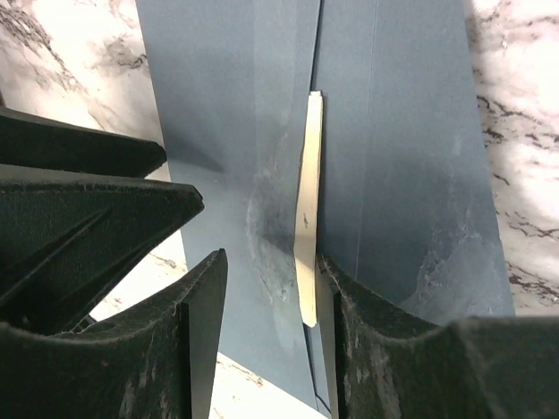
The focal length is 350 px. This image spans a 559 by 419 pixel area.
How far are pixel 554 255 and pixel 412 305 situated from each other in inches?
2.02

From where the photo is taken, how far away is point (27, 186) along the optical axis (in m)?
0.106

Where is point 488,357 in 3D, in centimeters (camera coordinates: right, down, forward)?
(1.9, 1.3, 3.1)

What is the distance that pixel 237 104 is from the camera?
0.147 m

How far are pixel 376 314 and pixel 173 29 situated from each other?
14.2 centimetres

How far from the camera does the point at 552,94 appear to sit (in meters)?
0.085

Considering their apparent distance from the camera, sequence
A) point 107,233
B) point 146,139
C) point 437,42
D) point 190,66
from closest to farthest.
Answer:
1. point 437,42
2. point 107,233
3. point 190,66
4. point 146,139

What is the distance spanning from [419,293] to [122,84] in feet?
0.586

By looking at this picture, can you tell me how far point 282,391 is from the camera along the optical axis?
8.56 inches

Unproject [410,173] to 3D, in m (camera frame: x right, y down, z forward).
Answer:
(0.043, -0.012, 0.114)

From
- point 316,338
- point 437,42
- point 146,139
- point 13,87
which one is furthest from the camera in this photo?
point 13,87

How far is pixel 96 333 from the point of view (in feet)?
0.224

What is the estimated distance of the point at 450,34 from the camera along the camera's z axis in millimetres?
93

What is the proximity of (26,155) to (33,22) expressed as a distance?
120mm

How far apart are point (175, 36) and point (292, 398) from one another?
0.208 meters

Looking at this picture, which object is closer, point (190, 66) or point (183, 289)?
point (183, 289)

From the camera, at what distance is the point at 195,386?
97mm

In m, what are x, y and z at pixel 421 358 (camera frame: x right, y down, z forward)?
(0.017, 0.018, 0.042)

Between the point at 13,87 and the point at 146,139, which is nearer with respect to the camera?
the point at 146,139

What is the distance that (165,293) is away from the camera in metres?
0.099

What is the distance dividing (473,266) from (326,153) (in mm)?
63

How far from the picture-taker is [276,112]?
0.447 ft

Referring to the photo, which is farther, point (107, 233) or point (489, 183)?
point (107, 233)
